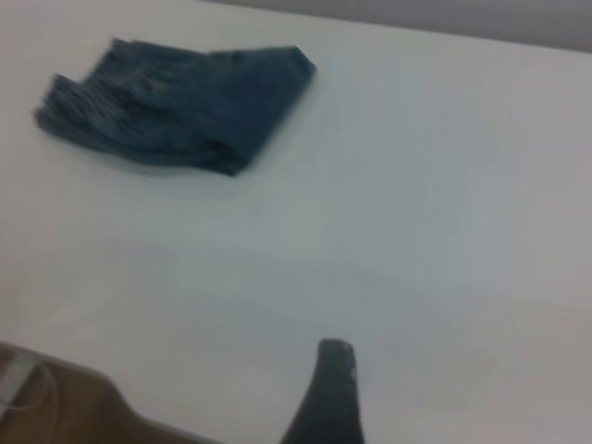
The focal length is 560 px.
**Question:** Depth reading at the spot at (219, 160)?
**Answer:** 62.1 centimeters

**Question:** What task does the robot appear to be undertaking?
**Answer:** Possibly folding or handling cloth

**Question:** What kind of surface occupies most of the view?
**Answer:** A plain white tabletop

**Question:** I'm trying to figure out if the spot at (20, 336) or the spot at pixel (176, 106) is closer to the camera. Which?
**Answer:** the spot at (20, 336)

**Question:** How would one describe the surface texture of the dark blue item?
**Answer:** It appears soft and fabric-like, with visible creases and folds.

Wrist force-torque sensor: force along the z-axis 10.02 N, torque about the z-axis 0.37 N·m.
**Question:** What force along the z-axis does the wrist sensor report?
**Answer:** The wrist sensor reports a force of 10.02 N along the z-axis.

